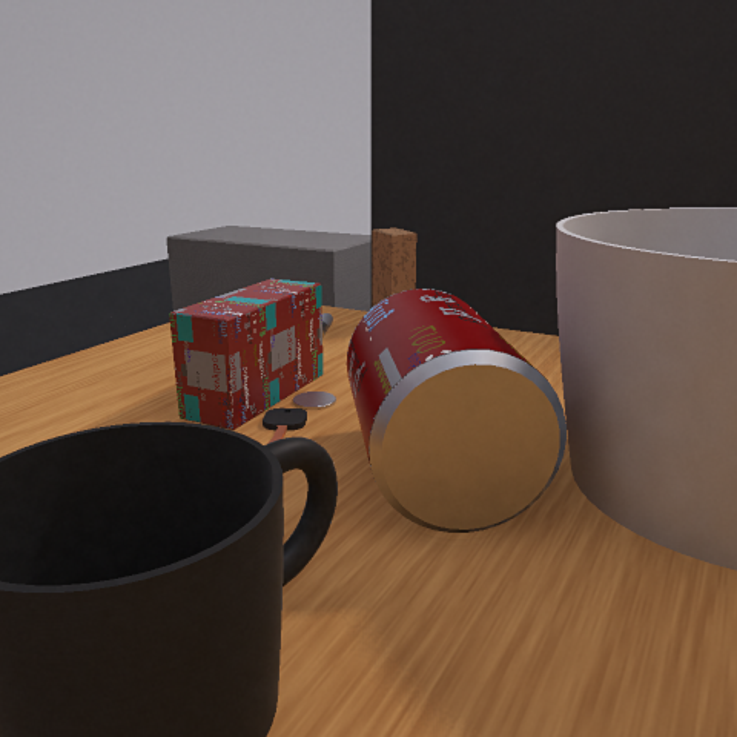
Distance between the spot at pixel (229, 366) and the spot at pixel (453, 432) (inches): 6
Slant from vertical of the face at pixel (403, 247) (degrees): 0
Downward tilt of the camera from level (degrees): 19
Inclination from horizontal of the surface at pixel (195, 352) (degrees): 90
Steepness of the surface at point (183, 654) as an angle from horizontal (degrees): 87
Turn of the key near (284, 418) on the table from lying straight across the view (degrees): 86
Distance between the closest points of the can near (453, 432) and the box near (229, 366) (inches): 2
